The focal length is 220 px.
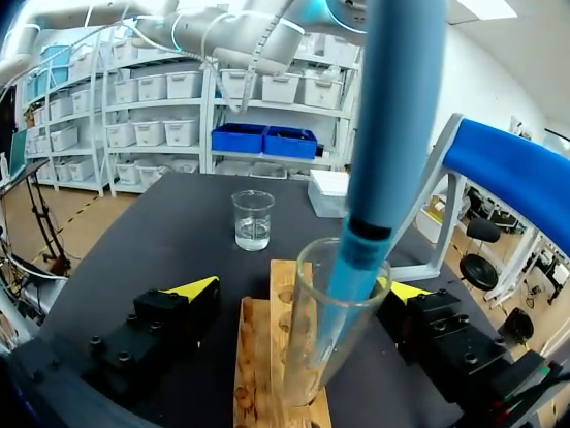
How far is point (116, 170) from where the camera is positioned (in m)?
1.881

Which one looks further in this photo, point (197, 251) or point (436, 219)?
point (436, 219)

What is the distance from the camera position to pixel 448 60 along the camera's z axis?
1.628m

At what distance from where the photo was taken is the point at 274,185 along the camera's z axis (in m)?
0.594

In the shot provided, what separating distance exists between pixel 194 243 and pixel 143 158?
7.055 ft

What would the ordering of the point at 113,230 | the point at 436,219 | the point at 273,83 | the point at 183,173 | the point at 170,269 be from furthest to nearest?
1. the point at 436,219
2. the point at 273,83
3. the point at 183,173
4. the point at 113,230
5. the point at 170,269

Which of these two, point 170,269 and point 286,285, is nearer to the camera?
point 286,285

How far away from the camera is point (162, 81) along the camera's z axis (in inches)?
55.43

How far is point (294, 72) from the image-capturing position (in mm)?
1687

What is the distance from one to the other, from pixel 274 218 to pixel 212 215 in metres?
0.129

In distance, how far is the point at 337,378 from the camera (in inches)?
7.04

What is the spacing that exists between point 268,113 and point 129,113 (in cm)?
162.1

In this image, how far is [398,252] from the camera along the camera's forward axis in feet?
1.249

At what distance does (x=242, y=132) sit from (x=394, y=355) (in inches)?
83.18

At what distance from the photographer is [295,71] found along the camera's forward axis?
1.675 meters

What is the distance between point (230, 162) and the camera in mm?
2032

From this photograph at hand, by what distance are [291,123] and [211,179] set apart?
1724mm

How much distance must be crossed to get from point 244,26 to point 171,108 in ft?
6.848

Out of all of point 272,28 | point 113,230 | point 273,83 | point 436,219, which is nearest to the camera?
point 272,28

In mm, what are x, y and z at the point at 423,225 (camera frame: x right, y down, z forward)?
(1395, 134, 1877)

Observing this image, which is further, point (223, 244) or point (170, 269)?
point (223, 244)

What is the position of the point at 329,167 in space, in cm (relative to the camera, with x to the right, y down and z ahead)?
(47.2, -48.5, 223.3)

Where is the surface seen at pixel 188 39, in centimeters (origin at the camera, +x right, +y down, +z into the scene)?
(-17.4, -29.4, 25.7)
